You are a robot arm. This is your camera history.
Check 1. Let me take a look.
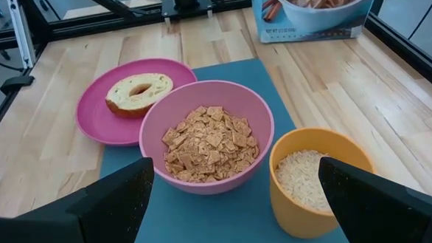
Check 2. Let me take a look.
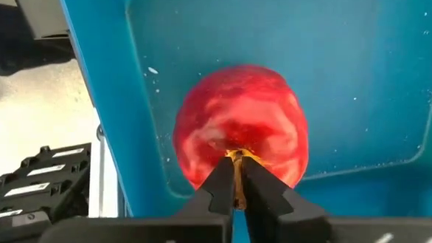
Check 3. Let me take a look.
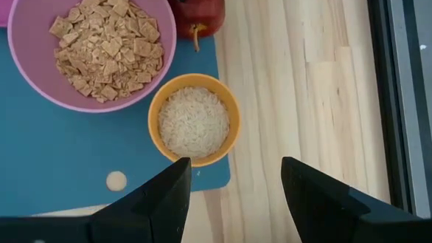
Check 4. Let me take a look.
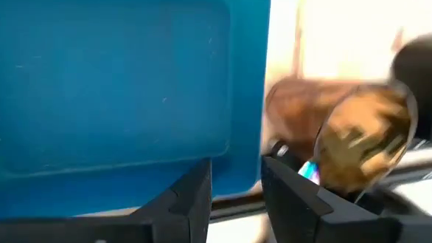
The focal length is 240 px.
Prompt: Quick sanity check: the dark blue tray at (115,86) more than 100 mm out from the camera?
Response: yes

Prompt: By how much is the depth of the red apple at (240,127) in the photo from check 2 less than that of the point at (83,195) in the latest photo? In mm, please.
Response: 108

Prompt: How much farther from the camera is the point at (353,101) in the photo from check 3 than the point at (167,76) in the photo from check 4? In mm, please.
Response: 104

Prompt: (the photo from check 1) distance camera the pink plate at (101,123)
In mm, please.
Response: 373

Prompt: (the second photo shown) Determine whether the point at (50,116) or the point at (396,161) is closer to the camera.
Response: point at (396,161)

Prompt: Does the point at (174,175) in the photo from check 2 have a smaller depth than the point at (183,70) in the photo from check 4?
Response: yes

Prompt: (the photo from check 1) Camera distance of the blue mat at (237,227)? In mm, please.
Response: 259

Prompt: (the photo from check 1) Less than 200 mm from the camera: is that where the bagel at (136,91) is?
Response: no

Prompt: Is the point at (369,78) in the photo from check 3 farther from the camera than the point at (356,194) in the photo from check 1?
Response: yes

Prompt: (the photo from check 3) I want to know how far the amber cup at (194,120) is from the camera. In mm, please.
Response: 229

